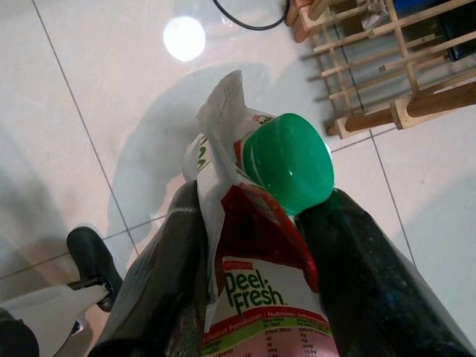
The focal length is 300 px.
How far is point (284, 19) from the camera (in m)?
0.635
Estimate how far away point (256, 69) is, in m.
0.623
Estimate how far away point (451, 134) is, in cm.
65.8
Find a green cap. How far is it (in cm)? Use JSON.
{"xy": [286, 156], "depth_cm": 7.2}
